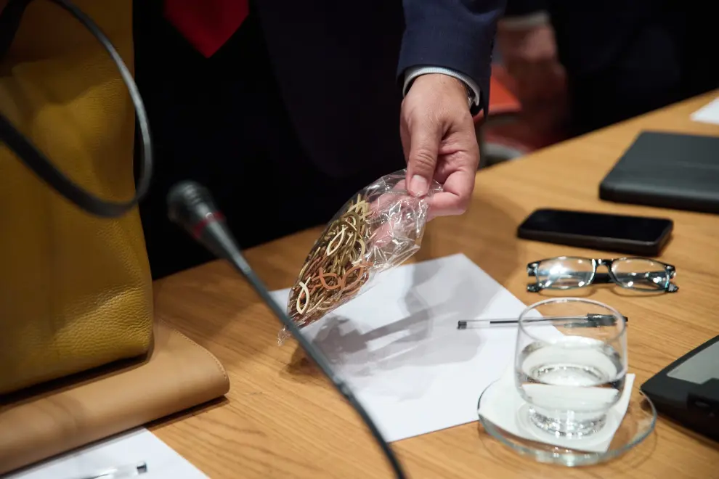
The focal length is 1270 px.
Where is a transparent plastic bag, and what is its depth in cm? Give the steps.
Location: (358, 248)
Edges: (278, 342), (433, 181)
Size in pixels = √((433 - 278)² + (342 - 181)²) = 223 px
Actual size ≈ 19.5 cm
Distance from the camera = focal length · actual size / size in pixels = 1270 · 19.5 / 223 = 111.1 cm
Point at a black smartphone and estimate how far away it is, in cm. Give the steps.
Location: (598, 231)
Edges: (520, 225), (669, 235)
Size in pixels = √((669 - 520)² + (235 - 225)²) = 149 px
Actual size ≈ 15.3 cm
Distance from the camera = focal length · actual size / size in pixels = 1270 · 15.3 / 149 = 130.4 cm
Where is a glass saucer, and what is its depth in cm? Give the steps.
Location: (567, 456)
Edges: (484, 430), (653, 430)
Size in pixels = 653 - 484 = 169 px
Actual size ≈ 12.9 cm
Distance from the camera = focal length · actual size / size in pixels = 1270 · 12.9 / 169 = 96.9 cm
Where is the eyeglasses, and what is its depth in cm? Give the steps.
Location: (589, 273)
Edges: (526, 272), (675, 275)
Size in pixels = √((675 - 526)² + (275 - 272)²) = 149 px
Actual size ≈ 14.2 cm
Distance from the camera = focal length · actual size / size in pixels = 1270 · 14.2 / 149 = 121.0 cm
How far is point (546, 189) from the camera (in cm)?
144.4
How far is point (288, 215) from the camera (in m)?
1.50
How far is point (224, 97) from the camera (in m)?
1.36
